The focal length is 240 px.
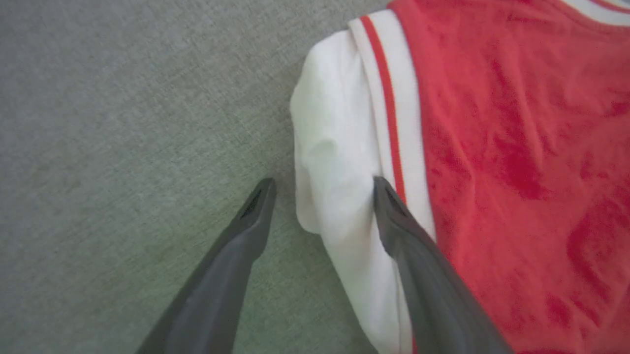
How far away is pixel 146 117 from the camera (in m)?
0.091

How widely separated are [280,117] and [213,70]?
3.1 cm

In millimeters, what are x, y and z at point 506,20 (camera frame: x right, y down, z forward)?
(90, -69, 108)

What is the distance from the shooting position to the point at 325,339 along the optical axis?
0.106 metres

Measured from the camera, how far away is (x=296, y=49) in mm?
95

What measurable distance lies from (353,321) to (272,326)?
0.036 metres

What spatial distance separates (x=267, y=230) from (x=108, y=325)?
8.0cm

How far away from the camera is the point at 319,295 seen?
4.07 inches

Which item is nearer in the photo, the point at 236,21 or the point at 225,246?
the point at 225,246

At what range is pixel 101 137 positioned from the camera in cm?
8.9

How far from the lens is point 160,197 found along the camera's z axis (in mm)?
93

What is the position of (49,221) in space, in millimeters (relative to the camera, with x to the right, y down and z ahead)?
(-104, 21, 88)

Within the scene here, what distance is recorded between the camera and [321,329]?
0.105m

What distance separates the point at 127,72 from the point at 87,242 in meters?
0.069

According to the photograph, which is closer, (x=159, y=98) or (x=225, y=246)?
(x=225, y=246)

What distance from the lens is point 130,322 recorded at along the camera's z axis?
94mm

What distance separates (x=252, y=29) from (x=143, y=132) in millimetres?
58

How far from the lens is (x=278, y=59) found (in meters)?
0.095

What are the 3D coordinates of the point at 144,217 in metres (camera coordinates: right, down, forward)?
(-0.067, 0.020, 0.092)

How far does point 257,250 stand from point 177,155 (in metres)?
0.048
